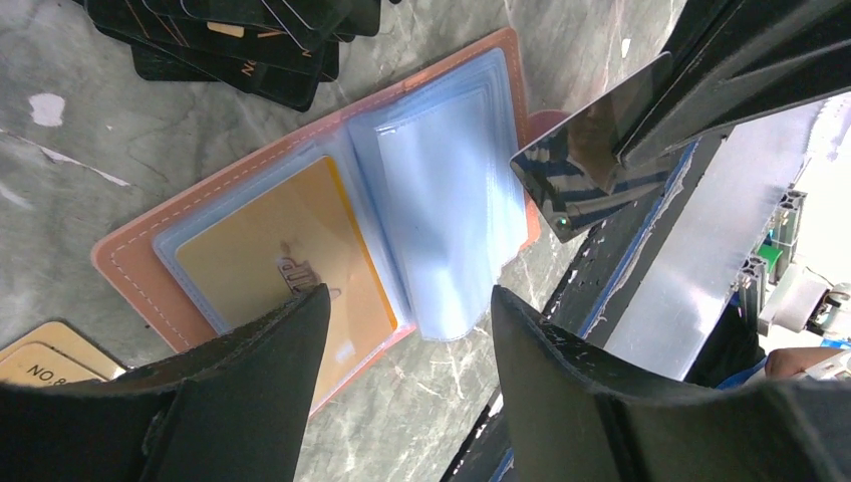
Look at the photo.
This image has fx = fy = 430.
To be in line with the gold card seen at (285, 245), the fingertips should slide 0.04 metres left.
